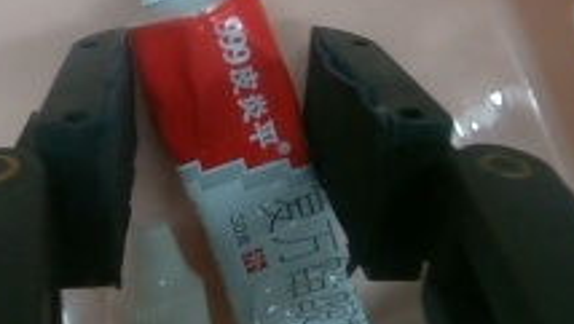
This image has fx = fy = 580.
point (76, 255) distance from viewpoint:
7 cm
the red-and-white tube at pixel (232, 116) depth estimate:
8 cm
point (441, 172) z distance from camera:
8 cm
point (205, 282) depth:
11 cm
